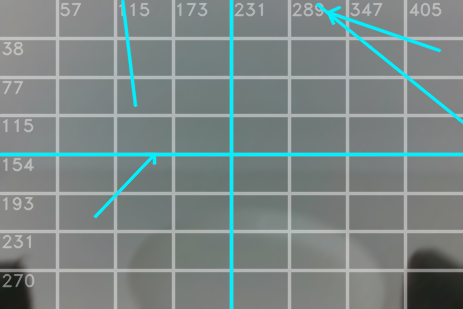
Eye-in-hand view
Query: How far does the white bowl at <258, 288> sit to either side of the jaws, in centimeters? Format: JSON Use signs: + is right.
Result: {"right_cm": 4.2}
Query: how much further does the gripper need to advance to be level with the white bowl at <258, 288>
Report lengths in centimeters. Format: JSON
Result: {"value_cm": 29.3}
